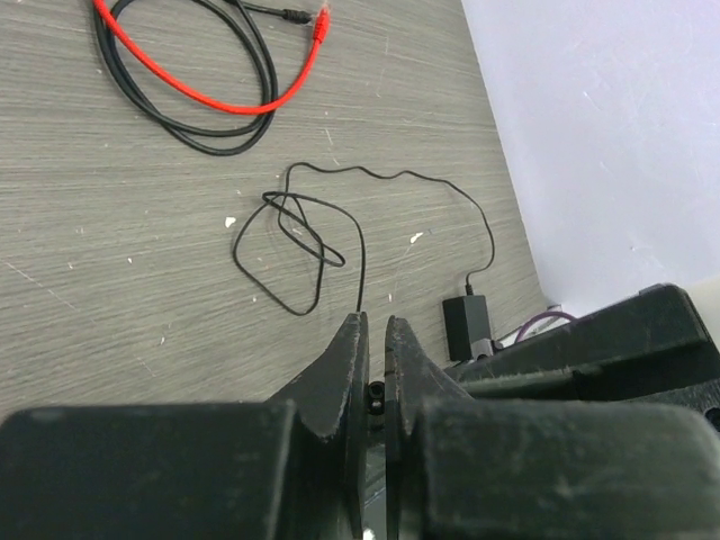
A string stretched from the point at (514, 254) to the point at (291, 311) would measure 419 millimetres.
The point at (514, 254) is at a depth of 707 millimetres.
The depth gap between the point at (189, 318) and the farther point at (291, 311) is 62 millimetres.
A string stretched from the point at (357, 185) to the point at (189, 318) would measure 226 millimetres.
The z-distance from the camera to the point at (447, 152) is 632 millimetres.
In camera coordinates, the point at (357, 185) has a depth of 494 millimetres.
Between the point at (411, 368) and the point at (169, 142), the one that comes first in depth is the point at (411, 368).
